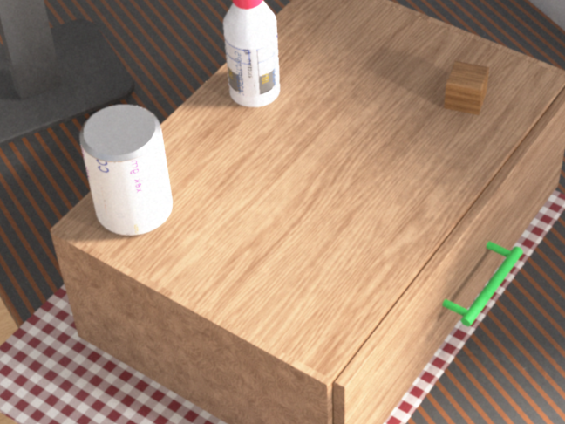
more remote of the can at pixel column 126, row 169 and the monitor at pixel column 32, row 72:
The monitor
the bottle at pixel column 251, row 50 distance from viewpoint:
4 feet
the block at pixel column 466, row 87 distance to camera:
4 feet
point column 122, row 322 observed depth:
4 feet
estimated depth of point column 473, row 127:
4 feet
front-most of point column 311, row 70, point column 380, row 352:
Point column 380, row 352
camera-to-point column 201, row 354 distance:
4 feet
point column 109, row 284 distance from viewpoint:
4 feet
